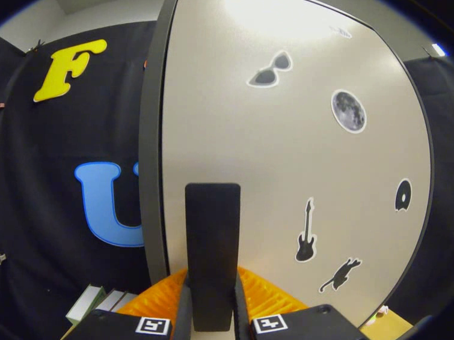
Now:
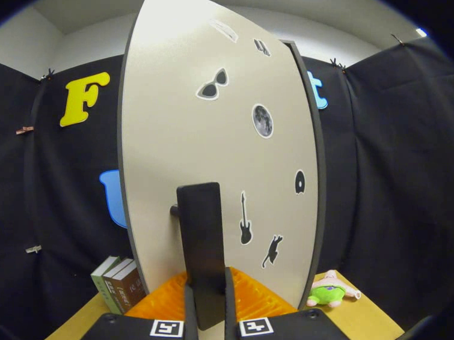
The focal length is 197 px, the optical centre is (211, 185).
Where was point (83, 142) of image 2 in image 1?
[63, 125]
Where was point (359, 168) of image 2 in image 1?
hidden
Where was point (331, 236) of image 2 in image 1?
hidden
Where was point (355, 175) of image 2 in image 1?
hidden
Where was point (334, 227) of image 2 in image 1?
hidden
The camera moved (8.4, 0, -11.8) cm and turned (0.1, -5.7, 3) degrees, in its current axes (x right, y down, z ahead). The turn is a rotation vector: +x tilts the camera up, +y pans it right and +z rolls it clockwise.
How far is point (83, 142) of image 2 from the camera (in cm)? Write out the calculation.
Same point in image 1: (63, 125)
Lens distortion: too large to triangulate
Depth ≈ 69.2 cm
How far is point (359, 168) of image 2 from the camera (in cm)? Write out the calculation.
Same point in image 1: hidden, so can't triangulate
Depth ≈ 73.3 cm
